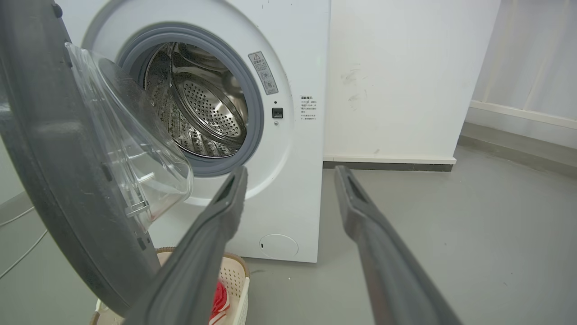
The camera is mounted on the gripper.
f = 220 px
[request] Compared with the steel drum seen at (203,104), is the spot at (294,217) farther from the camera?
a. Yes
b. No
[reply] b
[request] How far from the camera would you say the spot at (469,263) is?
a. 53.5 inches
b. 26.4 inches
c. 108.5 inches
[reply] b
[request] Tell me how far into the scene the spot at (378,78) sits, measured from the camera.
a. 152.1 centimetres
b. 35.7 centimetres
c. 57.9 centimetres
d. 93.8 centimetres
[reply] d
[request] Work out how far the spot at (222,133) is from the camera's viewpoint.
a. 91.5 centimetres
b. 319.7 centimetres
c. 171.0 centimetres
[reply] a
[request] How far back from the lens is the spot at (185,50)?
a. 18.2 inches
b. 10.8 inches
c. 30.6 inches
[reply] c
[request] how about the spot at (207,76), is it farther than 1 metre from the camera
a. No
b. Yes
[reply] a
